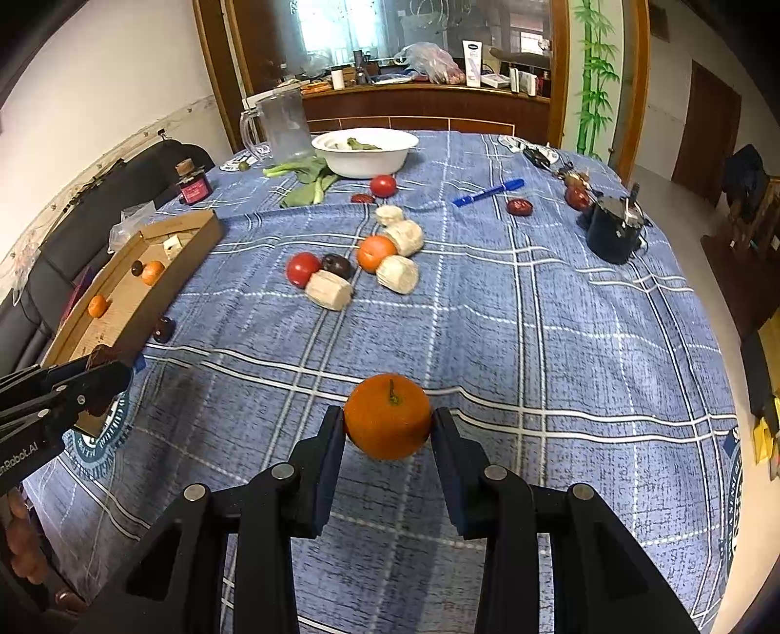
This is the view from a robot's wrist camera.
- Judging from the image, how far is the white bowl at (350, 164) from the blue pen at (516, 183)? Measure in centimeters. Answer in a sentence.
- The straight-line distance between the white bowl at (350, 164) and the blue pen at (516, 183) is 22 centimeters.
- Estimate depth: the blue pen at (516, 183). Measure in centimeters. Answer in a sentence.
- Looking through the camera, the blue pen at (516, 183) is about 34 centimeters away.
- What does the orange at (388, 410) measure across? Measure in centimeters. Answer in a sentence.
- Side to side, the width of the orange at (388, 410) is about 3 centimeters.
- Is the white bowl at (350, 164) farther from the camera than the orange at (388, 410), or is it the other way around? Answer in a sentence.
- Looking at the white bowl at (350, 164) and the orange at (388, 410), the one further back is the white bowl.
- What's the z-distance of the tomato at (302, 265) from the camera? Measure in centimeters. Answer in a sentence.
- The camera is separated from the tomato at (302, 265) by 24 centimeters.
